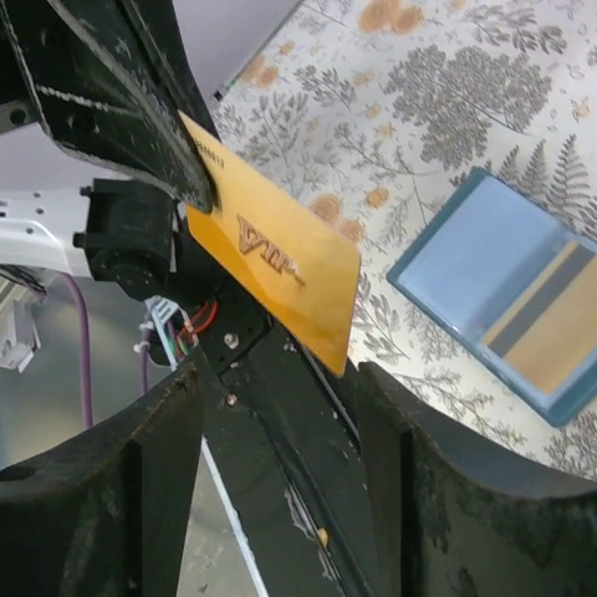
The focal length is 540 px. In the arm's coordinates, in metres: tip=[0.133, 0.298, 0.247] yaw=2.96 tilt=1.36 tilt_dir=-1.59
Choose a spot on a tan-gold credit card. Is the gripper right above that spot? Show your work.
Tan-gold credit card: pixel (582, 292)
Going straight down, the gripper lands at: (527, 466)
Gap right in the picture: about 0.053 m
Gap up in the picture: about 0.096 m
Picture right, in the arm's axes = (cos(yaw), sin(yaw)) = (cos(2.96), sin(2.96)) = (-0.984, 0.181)
Picture up, in the arm's axes = (-sin(yaw), cos(yaw)) = (-0.181, -0.984)
Move = gap right * picture right + gap up * picture up = 0.053 * (-0.984, 0.181) + 0.096 * (-0.181, -0.984) = (-0.070, -0.085) m
New position = tip + move = (0.133, 0.298) + (-0.070, -0.085) = (0.063, 0.213) m
Distance to move = sqrt((-0.070)^2 + (-0.085)^2) = 0.110 m
Lined up (within 0.02 m)? 0.110 >= 0.02, so no
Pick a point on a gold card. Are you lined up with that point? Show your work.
Gold card: pixel (279, 249)
Going straight down, the gripper lands at: (527, 466)
Gap right in the picture: about 0.005 m, after correcting for the viewing angle (in raw pixels, the point is left of the landing spot)
Gap up in the picture: about 0.033 m
Picture right, in the arm's axes = (cos(yaw), sin(yaw)) = (cos(2.96), sin(2.96)) = (-0.984, 0.181)
Picture up, in the arm's axes = (-sin(yaw), cos(yaw)) = (-0.181, -0.984)
Move = gap right * picture right + gap up * picture up = 0.005 * (-0.984, 0.181) + 0.033 * (-0.181, -0.984) = (-0.011, -0.032) m
New position = tip + move = (0.133, 0.298) + (-0.011, -0.032) = (0.122, 0.266) m
Distance to move = sqrt((-0.011)^2 + (-0.032)^2) = 0.034 m
Lined up (within 0.02 m)? 0.034 >= 0.02, so no
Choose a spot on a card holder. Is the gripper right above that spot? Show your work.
Card holder: pixel (550, 307)
Going straight down, the gripper lands at: (527, 466)
Gap right in the picture: about 0.033 m
Gap up in the picture: about 0.091 m
Picture right, in the arm's axes = (cos(yaw), sin(yaw)) = (cos(2.96), sin(2.96)) = (-0.984, 0.181)
Picture up, in the arm's axes = (-sin(yaw), cos(yaw)) = (-0.181, -0.984)
Move = gap right * picture right + gap up * picture up = 0.033 * (-0.984, 0.181) + 0.091 * (-0.181, -0.984) = (-0.049, -0.084) m
New position = tip + move = (0.133, 0.298) + (-0.049, -0.084) = (0.084, 0.214) m
Distance to move = sqrt((-0.049)^2 + (-0.084)^2) = 0.097 m
Lined up (within 0.02 m)? 0.097 >= 0.02, so no
